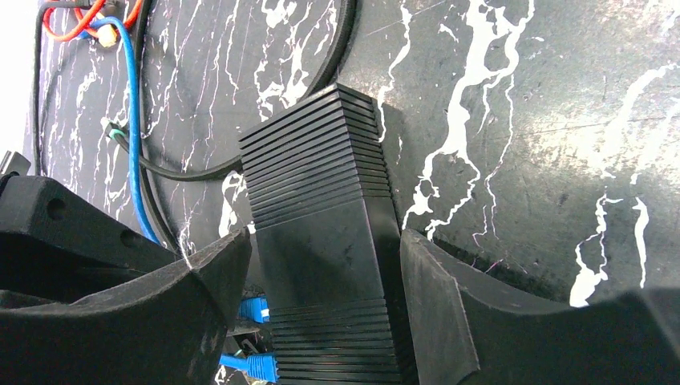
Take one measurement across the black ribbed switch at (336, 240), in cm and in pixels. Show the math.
Physical size ≈ 6.9 cm
Opposite edges: (259, 253), (399, 230)
Apparent size = √((399 − 259)² + (253 − 230)²) = 142 px
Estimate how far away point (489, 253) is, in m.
0.133
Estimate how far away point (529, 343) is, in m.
0.050
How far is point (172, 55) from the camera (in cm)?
28.1
